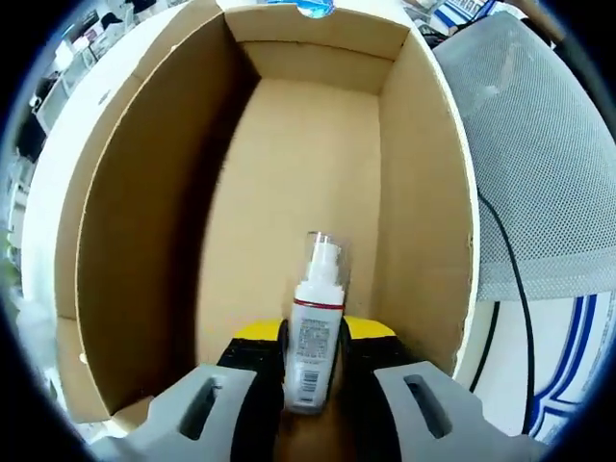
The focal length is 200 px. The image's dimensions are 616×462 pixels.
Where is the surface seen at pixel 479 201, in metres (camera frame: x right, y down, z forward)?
(0.175, -0.029, 0.162)

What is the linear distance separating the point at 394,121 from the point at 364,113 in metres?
0.04

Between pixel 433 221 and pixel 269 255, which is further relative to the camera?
pixel 269 255

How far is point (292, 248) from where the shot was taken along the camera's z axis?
0.446 feet

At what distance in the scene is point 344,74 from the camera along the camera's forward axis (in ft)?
0.49

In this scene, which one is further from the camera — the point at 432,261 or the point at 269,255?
the point at 269,255

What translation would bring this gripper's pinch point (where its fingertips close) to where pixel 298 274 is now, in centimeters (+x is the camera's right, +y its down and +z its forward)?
(-0.8, -2.0, 0.9)

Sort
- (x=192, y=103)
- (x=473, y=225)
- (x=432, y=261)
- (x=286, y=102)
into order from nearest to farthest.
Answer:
(x=473, y=225) < (x=432, y=261) < (x=192, y=103) < (x=286, y=102)

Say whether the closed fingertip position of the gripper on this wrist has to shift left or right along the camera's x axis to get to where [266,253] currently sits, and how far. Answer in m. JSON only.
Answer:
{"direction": "left", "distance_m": 0.030}

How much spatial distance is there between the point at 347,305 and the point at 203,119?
174 millimetres

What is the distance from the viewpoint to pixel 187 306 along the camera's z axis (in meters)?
0.12

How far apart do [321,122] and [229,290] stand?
0.15 meters

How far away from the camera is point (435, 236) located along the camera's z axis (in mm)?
77

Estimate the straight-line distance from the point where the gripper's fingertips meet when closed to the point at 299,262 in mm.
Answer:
31

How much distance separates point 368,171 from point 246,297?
130mm

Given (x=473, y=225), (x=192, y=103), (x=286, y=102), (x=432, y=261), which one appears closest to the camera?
(x=473, y=225)

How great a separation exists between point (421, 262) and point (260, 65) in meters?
0.21

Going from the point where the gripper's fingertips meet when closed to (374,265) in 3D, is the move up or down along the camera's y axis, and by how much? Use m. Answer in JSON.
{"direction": "up", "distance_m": 0.024}

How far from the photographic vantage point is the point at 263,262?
13.2 cm

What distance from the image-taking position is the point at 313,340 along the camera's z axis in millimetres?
97

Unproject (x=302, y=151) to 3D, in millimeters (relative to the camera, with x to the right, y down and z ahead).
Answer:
(-10, -60, 150)

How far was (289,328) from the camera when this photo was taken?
0.10 meters

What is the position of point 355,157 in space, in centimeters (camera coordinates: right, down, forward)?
(3.2, -5.7, 15.4)

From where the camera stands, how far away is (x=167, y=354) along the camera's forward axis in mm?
100

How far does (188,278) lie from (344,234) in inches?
4.68

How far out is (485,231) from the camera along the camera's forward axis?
0.512 feet
